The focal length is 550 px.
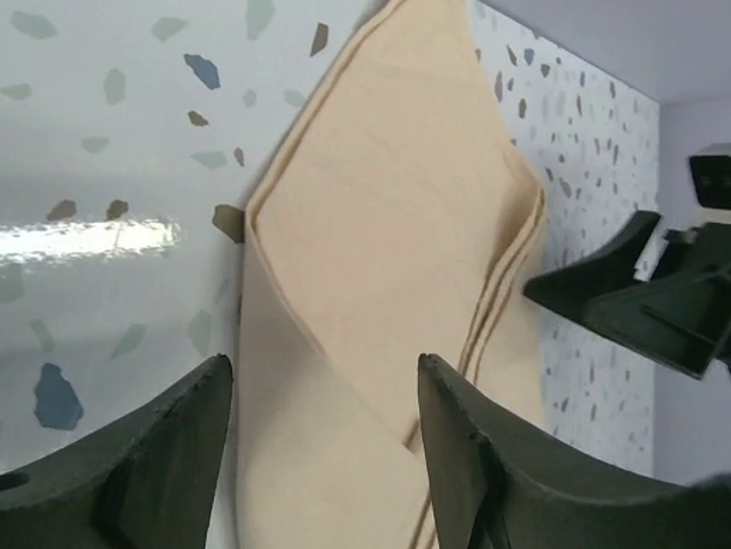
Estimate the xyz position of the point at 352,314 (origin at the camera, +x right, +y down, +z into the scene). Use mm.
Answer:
(-6, 18, 259)

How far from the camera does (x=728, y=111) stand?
28.57 inches

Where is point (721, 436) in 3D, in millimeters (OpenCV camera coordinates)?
(492, 223, 764)

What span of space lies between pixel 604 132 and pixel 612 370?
0.261 metres

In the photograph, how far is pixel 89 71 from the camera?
0.535 ft

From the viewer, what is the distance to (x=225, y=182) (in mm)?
203

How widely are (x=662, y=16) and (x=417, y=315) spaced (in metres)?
0.302

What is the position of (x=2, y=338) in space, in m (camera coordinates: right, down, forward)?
(-0.099, 0.017, 0.148)

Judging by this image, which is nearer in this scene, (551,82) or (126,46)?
(126,46)

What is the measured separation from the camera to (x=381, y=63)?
0.867 feet

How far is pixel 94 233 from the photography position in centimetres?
16.7

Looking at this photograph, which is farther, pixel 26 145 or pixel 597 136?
pixel 597 136

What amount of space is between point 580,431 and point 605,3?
14.92 inches

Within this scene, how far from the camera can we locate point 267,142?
218 millimetres

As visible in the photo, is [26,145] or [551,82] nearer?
[26,145]

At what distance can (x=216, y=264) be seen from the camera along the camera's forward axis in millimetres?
202

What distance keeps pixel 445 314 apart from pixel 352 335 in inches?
3.19

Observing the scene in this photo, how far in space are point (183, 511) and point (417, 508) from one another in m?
0.213

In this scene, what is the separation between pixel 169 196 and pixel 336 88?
0.320 ft

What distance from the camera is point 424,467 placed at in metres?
0.295

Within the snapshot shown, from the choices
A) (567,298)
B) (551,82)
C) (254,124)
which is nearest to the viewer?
(254,124)

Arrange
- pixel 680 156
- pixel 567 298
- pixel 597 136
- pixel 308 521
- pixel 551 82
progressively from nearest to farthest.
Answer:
pixel 308 521
pixel 567 298
pixel 551 82
pixel 597 136
pixel 680 156

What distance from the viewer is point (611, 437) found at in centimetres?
62.7
